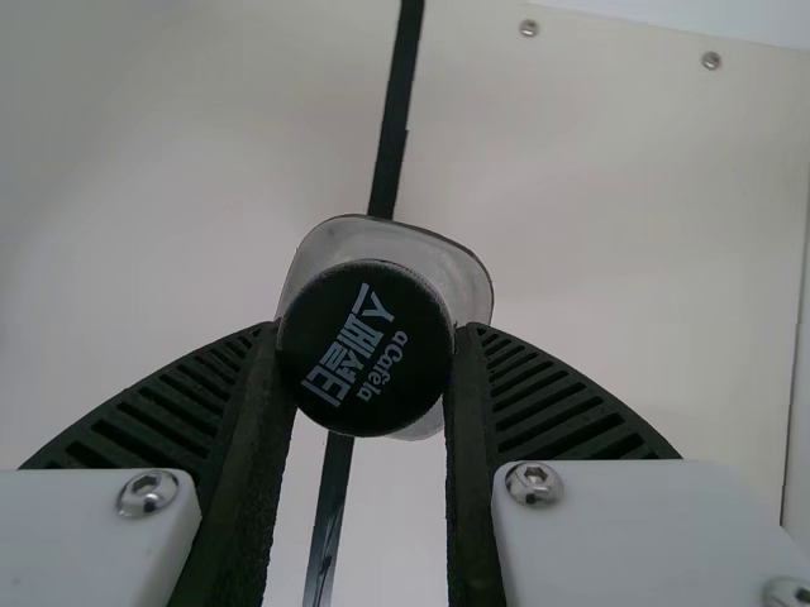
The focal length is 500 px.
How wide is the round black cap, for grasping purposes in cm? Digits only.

3.8

